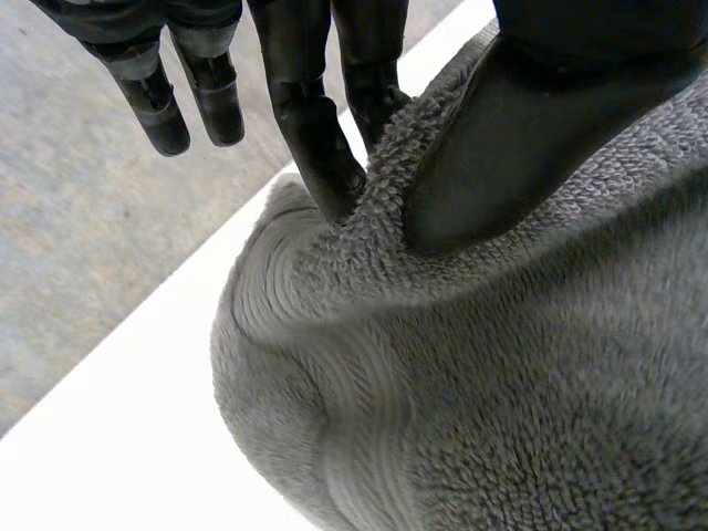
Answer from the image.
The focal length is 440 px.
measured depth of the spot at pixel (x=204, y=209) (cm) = 63.1
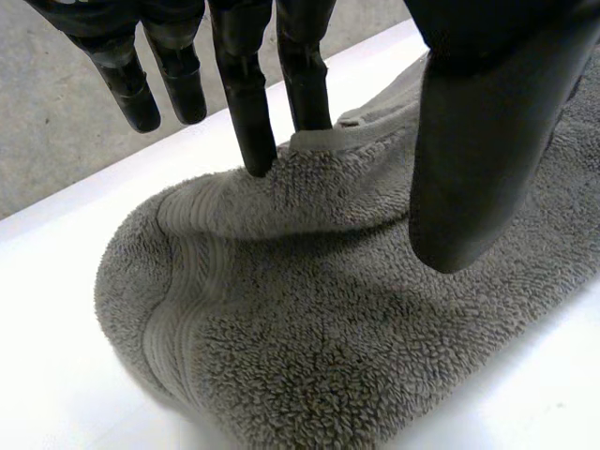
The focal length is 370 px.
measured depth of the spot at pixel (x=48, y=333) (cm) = 29.9
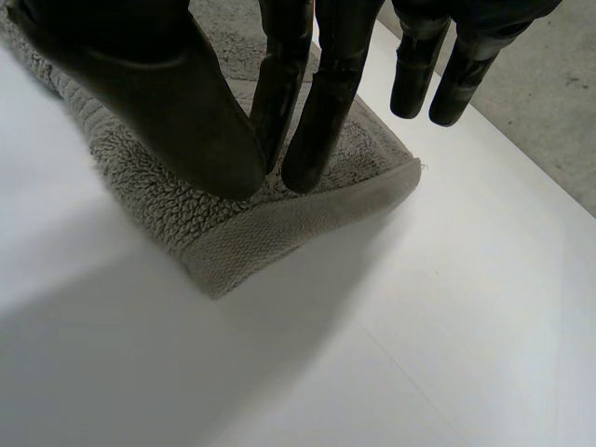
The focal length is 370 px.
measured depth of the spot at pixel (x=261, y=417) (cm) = 17.4
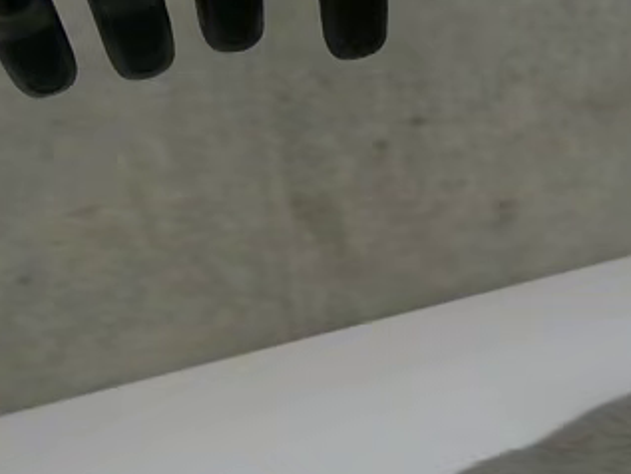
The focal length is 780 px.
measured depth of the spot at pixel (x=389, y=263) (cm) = 70.3
